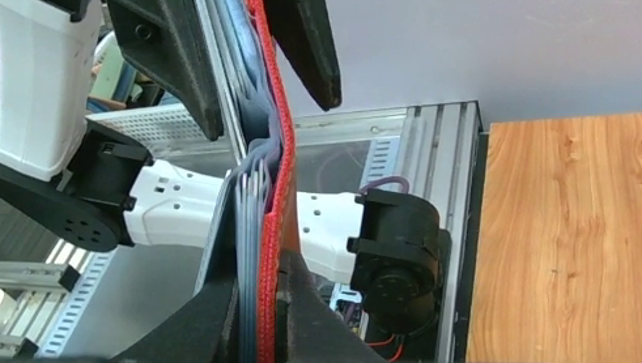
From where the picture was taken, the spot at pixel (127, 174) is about 46.4 centimetres away.
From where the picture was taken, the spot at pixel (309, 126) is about 80.7 centimetres away.
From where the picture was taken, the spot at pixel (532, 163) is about 63.5 centimetres away.
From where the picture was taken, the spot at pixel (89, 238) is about 46.0 centimetres away.
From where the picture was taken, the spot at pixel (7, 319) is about 74.0 centimetres away.
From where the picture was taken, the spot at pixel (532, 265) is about 55.1 centimetres away.
